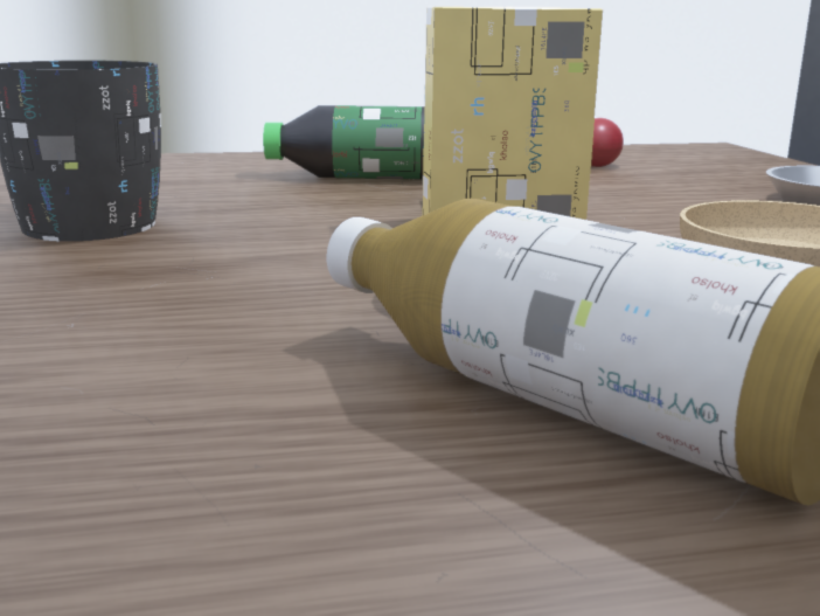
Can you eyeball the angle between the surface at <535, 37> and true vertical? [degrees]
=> 0°
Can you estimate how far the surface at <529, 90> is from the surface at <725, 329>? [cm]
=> 34 cm
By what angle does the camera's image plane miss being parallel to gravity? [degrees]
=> 19°
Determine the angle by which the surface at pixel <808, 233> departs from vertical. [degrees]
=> 36°
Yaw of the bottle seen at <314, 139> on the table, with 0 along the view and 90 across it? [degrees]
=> 89°
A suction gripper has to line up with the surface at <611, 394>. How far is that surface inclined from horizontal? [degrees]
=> 76°
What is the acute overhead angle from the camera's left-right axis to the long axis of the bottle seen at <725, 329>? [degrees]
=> 44°
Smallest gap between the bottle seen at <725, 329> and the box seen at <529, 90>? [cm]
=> 17 cm
